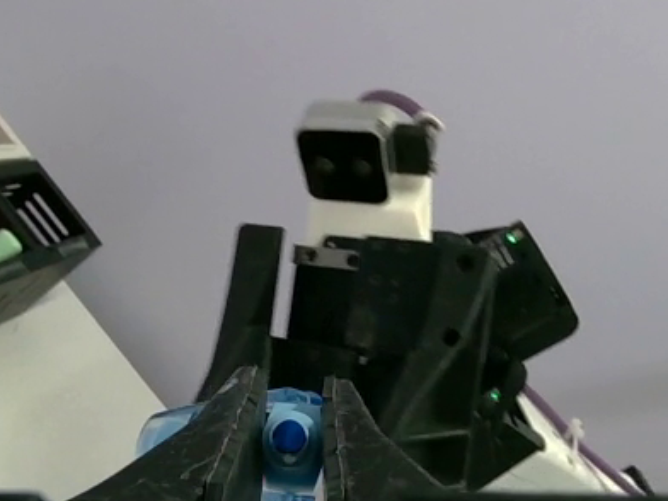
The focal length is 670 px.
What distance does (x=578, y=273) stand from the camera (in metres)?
0.737

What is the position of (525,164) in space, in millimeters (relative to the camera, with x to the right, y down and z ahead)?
(204, -90, 728)

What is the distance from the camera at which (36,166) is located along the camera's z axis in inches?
26.22

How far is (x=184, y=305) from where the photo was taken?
0.834 meters

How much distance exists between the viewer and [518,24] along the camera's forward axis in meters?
0.705

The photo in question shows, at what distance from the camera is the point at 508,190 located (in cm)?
73.7

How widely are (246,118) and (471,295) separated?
1.891 feet

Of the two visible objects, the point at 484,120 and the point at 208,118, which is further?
the point at 208,118

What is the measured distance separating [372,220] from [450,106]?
1.615 feet

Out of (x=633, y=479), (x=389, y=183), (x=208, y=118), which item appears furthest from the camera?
(x=208, y=118)

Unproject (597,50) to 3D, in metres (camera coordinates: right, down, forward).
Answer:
(0.264, -0.200, 0.695)

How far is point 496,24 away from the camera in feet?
2.325

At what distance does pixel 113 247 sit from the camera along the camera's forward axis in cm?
83.7

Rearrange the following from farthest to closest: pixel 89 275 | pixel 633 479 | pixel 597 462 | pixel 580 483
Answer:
pixel 89 275, pixel 633 479, pixel 597 462, pixel 580 483

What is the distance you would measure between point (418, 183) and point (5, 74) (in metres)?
0.724

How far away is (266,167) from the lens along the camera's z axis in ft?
2.570

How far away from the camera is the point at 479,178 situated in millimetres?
740

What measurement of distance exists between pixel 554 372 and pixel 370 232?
56.4 cm

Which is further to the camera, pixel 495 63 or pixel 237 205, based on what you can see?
pixel 237 205

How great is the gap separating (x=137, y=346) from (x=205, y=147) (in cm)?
27.4

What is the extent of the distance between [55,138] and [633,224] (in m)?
0.675

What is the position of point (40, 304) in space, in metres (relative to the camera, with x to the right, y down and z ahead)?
(-0.332, 0.061, 0.745)

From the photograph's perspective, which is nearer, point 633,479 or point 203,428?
point 203,428
